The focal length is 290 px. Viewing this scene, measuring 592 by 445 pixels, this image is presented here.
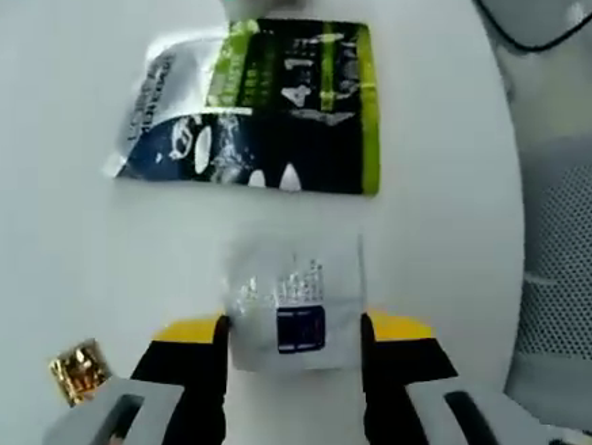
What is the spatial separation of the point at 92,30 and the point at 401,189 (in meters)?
0.30

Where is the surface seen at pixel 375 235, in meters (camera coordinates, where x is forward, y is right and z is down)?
(0.141, 0.040, 0.007)

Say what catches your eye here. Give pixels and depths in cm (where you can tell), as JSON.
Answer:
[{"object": "green-and-dark sachet", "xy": [264, 107], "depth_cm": 14.7}, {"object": "white table", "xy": [26, 132]}, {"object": "clear sample sachet", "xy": [293, 301]}]

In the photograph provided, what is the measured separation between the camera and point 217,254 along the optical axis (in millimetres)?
143

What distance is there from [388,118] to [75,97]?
0.763ft

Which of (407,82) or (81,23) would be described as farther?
(81,23)

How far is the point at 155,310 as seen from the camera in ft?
0.46

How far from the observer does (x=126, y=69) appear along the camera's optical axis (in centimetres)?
16.2

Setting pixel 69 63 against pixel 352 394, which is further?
pixel 69 63

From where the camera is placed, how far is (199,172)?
0.470 feet

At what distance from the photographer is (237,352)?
12.6 cm

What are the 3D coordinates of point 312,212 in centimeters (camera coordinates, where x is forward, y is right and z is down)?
(14.4, 0.8, -0.5)

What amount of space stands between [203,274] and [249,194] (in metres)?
0.05

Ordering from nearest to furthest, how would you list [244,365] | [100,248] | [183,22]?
1. [244,365]
2. [100,248]
3. [183,22]

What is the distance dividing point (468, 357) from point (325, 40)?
210 mm

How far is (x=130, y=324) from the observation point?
0.14 meters

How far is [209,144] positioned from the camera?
14.5 cm

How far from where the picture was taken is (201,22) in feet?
0.54
